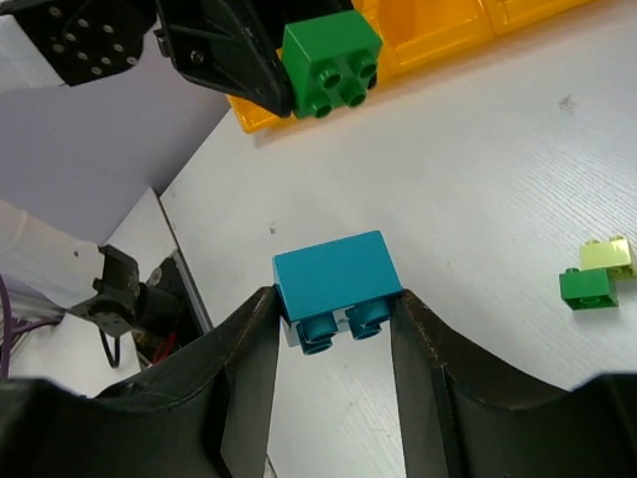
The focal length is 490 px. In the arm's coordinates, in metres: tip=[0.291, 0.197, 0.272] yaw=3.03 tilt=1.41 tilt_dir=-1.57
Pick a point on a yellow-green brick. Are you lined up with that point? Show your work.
Yellow-green brick: pixel (612, 255)
Going straight down, the gripper lands at: (334, 297)
Offset right in the picture ≈ 0.062 m
Offset up in the picture ≈ 0.093 m
Picture right, in the arm's axes = (cos(yaw), sin(yaw)) = (cos(3.03), sin(3.03)) = (-0.994, 0.111)
Picture up, in the arm's axes = (-sin(yaw), cos(yaw)) = (-0.111, -0.994)
Move = offset right × picture right + offset up × picture up = 0.062 × (-0.994, 0.111) + 0.093 × (-0.111, -0.994) = (-0.072, -0.086) m
New position = tip + move = (0.291, 0.197) + (-0.072, -0.086) = (0.219, 0.111) m
Distance to move = √((-0.072)² + (-0.086)²) = 0.112 m
Lined up (within 0.02 m)? 0.112 ≥ 0.02, so no
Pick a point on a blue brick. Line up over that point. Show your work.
Blue brick: pixel (337, 284)
Going straight down, the gripper lands at: (334, 297)
Offset right in the picture ≈ 0.011 m
Offset up in the picture ≈ -0.004 m
Picture right, in the arm's axes = (cos(yaw), sin(yaw)) = (cos(3.03), sin(3.03)) = (-0.994, 0.111)
Picture up, in the arm's axes = (-sin(yaw), cos(yaw)) = (-0.111, -0.994)
Move = offset right × picture right + offset up × picture up = 0.011 × (-0.994, 0.111) + (-0.004) × (-0.111, -0.994) = (-0.010, 0.005) m
New position = tip + move = (0.291, 0.197) + (-0.010, 0.005) = (0.281, 0.202) m
Distance to move = √((-0.010)² + 0.005²) = 0.011 m
Lined up already (within 0.02 m)? 0.011 < 0.02, so yes
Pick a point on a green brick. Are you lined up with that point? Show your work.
Green brick: pixel (332, 51)
Going straight down, the gripper lands at: (334, 297)
Offset right in the picture ≈ 0.011 m
Offset up in the picture ≈ 0.086 m
Picture right, in the arm's axes = (cos(yaw), sin(yaw)) = (cos(3.03), sin(3.03)) = (-0.994, 0.111)
Picture up, in the arm's axes = (-sin(yaw), cos(yaw)) = (-0.111, -0.994)
Move = offset right × picture right + offset up × picture up = 0.011 × (-0.994, 0.111) + 0.086 × (-0.111, -0.994) = (-0.020, -0.084) m
New position = tip + move = (0.291, 0.197) + (-0.020, -0.084) = (0.271, 0.113) m
Distance to move = √((-0.020)² + (-0.084)²) = 0.086 m
Lined up (within 0.02 m)? 0.086 ≥ 0.02, so no
